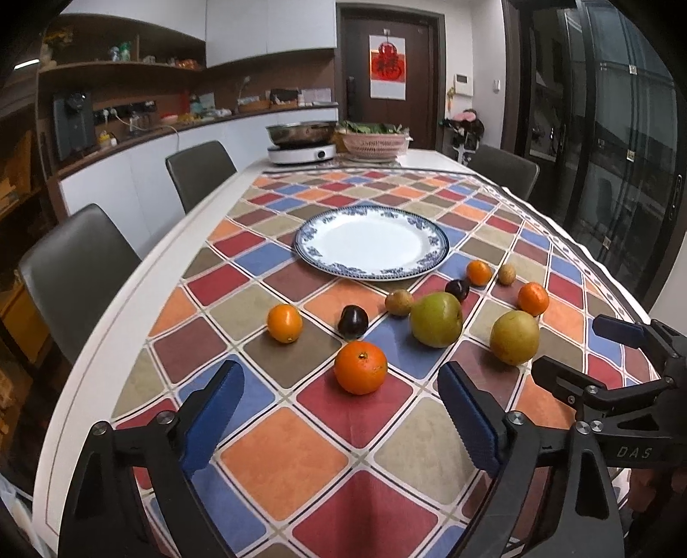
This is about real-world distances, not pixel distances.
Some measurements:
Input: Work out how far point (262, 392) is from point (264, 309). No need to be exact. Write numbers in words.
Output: ten centimetres
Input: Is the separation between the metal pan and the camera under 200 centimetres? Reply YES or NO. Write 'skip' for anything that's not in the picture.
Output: YES
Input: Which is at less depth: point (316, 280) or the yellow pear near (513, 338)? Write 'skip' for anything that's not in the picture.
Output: the yellow pear near (513, 338)
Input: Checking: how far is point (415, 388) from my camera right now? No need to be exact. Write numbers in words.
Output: nineteen centimetres
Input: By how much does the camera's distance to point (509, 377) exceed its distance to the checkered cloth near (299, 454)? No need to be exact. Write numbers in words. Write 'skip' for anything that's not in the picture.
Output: four centimetres
